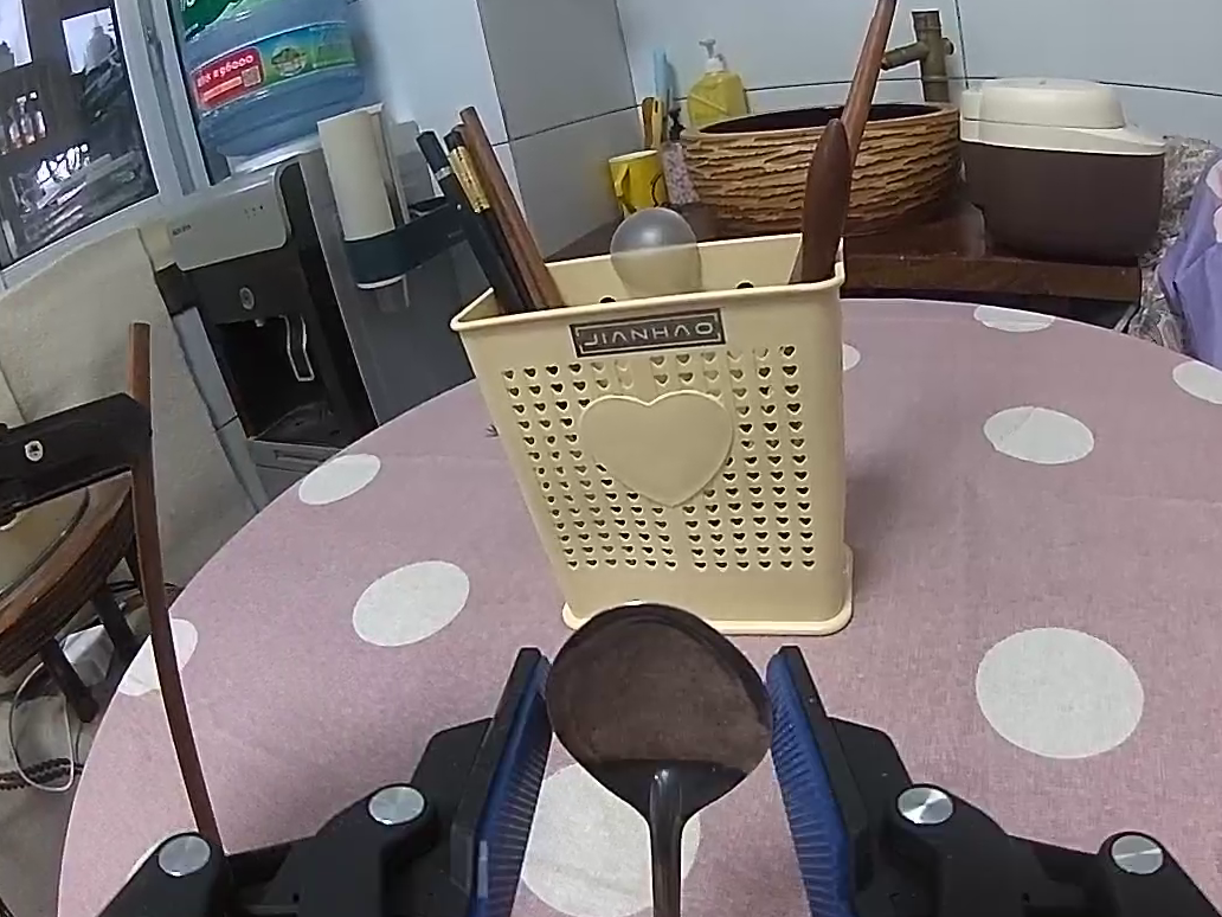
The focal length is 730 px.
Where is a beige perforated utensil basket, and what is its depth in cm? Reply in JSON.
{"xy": [668, 431], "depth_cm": 26.2}
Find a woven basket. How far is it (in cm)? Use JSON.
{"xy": [747, 164], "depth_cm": 79.2}
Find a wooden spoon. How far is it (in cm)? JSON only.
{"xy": [655, 699], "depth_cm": 10.7}
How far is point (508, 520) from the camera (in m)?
0.427
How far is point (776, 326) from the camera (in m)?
0.230
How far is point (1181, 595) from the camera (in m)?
0.268
